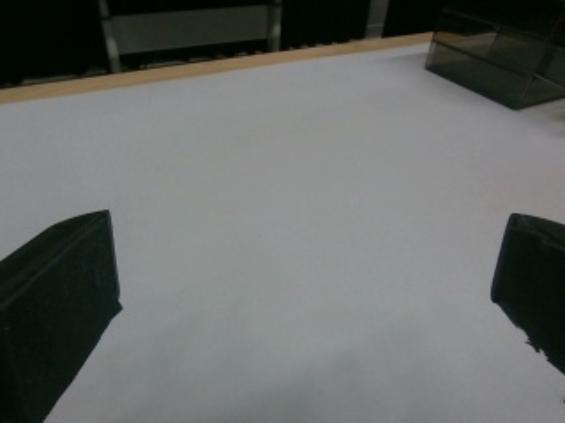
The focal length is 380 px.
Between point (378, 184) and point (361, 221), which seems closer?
point (361, 221)

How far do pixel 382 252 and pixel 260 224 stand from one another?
0.248 feet

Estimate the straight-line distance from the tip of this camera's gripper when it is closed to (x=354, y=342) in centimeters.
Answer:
9.1

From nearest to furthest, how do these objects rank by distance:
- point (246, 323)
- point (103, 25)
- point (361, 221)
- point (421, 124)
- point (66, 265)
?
1. point (66, 265)
2. point (246, 323)
3. point (361, 221)
4. point (421, 124)
5. point (103, 25)

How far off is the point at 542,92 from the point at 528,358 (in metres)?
0.33

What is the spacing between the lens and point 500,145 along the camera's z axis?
0.34m

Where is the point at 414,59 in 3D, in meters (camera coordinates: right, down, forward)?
(0.174, -0.203, 0.513)

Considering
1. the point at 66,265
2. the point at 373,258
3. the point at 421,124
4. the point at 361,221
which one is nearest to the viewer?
the point at 66,265

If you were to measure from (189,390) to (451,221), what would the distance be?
191mm

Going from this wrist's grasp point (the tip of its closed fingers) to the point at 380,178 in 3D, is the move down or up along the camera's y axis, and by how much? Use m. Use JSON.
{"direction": "up", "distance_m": 0.032}

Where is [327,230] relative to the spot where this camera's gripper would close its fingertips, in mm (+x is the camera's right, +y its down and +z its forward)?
(22, 4, 127)

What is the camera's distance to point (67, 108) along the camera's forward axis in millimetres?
352

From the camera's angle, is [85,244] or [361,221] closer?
[85,244]

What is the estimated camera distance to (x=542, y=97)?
0.41 m

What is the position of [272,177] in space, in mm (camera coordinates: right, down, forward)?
(-7, -25, 282)

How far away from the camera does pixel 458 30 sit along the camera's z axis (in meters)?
0.43

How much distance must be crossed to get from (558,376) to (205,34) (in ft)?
5.78

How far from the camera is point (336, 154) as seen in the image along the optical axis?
31.4 cm

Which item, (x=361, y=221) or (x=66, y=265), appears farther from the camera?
(x=361, y=221)

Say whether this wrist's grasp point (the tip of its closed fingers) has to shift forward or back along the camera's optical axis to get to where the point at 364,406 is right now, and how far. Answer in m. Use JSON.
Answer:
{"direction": "forward", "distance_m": 0.045}

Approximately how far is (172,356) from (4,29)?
1597 mm

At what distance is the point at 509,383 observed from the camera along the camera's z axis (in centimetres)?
17.0

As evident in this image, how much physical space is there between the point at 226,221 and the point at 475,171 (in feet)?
0.66

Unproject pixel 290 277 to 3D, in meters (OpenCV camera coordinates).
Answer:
(0.004, 0.036, 0.210)

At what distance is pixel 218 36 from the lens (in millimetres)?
1681

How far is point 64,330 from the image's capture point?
6.4cm

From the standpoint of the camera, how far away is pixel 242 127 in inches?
13.36
